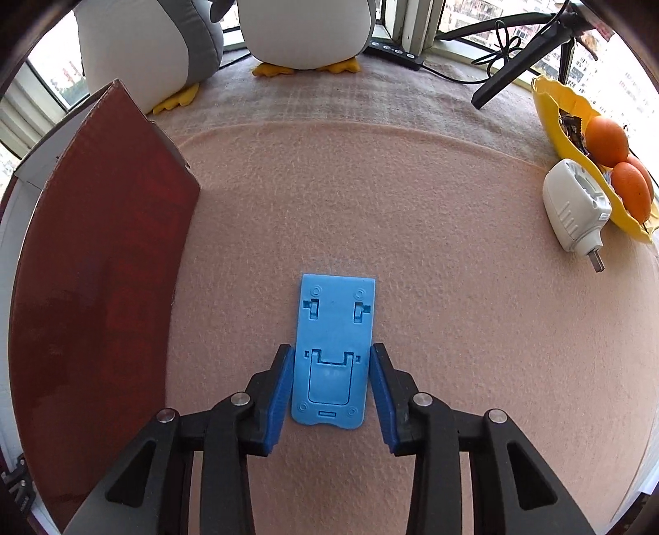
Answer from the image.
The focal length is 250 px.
The image puts the spot at pixel <356, 288> at a depth of 124 millimeters.
Comparing the spot at pixel <487, 113> and the spot at pixel <220, 270>, the smaller distance from the camera belongs to the spot at pixel <220, 270>.
The depth at the spot at pixel <187, 410> is 120 millimeters.
From the lens, the spot at pixel <213, 341> is about 129 millimeters away.
From the viewpoint of this photo, the spot at pixel <338, 356> is 117 millimeters away.
The actual distance between the spot at pixel <220, 270> and the spot at pixel <187, 410> is close to 87 millimeters.
